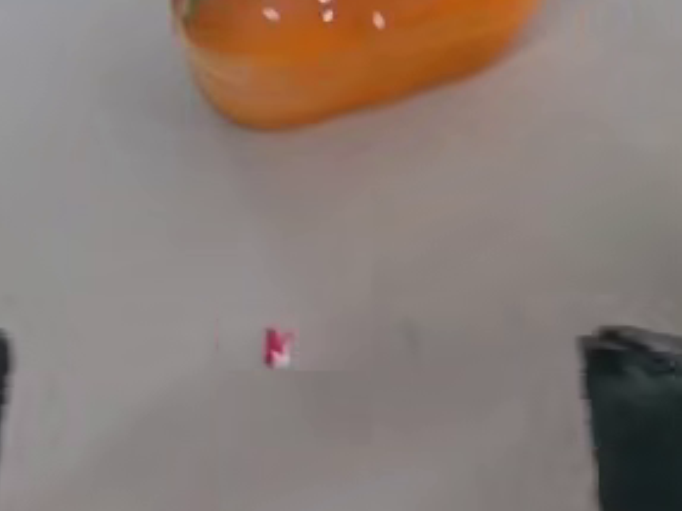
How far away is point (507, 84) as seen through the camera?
0.722ft

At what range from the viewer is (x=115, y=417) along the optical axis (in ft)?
0.569

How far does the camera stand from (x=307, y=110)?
20.2 cm

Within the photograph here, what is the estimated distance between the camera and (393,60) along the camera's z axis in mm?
195

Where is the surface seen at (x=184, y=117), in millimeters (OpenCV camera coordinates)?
(-36, -32, 213)

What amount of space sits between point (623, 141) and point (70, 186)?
0.397 feet

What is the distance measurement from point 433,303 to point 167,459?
61 mm

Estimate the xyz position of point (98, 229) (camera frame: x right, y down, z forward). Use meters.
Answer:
(-0.052, -0.006, 0.196)

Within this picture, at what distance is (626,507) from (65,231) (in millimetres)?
137

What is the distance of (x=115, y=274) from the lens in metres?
0.191

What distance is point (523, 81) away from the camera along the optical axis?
0.220 m

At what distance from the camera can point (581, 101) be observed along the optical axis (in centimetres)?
21.7

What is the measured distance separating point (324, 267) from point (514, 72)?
68 millimetres

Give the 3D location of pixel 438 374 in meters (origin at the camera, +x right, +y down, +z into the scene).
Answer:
(0.018, 0.023, 0.182)

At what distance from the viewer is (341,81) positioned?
19.5cm

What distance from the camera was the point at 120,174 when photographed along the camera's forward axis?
0.669 ft

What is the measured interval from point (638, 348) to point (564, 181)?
0.379ft
